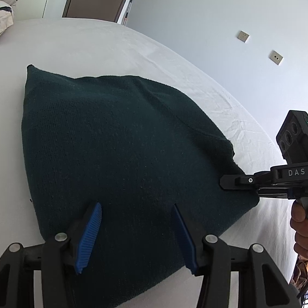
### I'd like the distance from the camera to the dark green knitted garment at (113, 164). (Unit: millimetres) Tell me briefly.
142 millimetres.

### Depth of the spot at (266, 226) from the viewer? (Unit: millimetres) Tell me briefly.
Looks like 223 millimetres.

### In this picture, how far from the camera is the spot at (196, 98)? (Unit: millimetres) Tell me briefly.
Roughly 407 millimetres.

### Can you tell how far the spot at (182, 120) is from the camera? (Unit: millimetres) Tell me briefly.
Looks like 223 millimetres.

